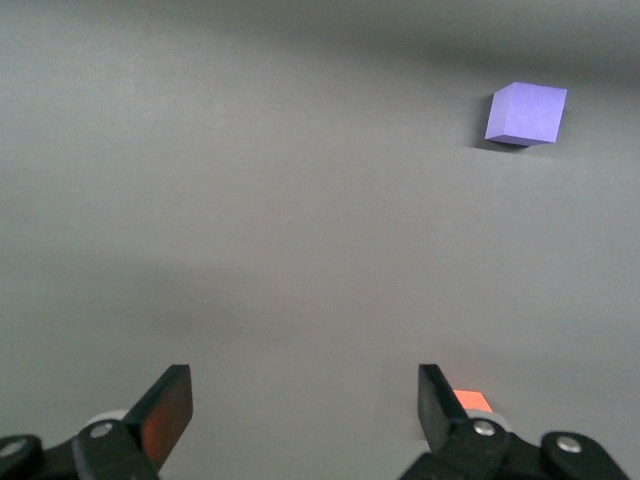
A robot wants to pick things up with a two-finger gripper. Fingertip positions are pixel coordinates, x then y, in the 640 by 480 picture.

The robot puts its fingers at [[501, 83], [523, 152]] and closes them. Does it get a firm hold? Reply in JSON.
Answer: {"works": true}

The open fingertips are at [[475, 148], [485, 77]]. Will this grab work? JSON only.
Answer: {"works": false, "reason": "misses"}

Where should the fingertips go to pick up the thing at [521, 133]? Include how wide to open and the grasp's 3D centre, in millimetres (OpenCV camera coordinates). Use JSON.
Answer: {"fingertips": [[508, 82], [538, 149]], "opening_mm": 90, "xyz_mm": [246, -154, 470]}

